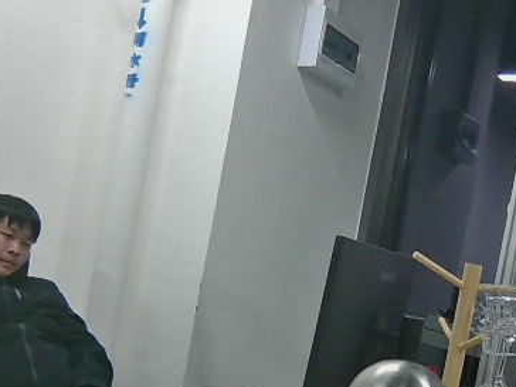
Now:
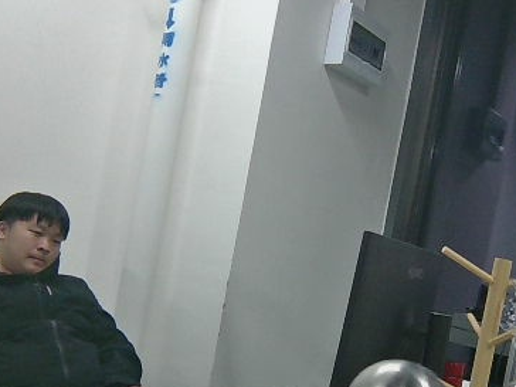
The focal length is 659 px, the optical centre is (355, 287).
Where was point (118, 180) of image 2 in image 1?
[89, 181]
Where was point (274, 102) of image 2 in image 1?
[247, 104]
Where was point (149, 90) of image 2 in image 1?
[120, 90]
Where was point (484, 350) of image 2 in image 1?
[454, 354]
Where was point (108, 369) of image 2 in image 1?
[78, 372]
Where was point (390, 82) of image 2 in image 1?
[364, 85]
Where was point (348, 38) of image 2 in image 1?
[321, 41]
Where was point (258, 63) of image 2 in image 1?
[232, 64]
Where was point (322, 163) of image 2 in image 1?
[296, 165]
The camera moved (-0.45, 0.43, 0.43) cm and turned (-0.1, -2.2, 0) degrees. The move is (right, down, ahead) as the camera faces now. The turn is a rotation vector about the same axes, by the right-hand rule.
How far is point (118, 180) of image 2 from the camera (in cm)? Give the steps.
Match in image 1: (89, 181)
Lens distortion: small
With the camera's turn undone = (89, 181) rotated by (0.1, 2.2, 0) degrees = (118, 181)
Parallax in y = 181 - 180 = 1 px, too small to triangulate
Depth ~ 255.2 cm
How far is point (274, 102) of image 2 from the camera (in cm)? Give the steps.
Match in image 1: (247, 104)
Lens distortion: small
With the camera's turn undone = (247, 104) rotated by (0.1, 2.2, 0) degrees = (273, 104)
Parallax in y = 104 - 102 = 2 px, too small to triangulate
Depth ~ 238.7 cm
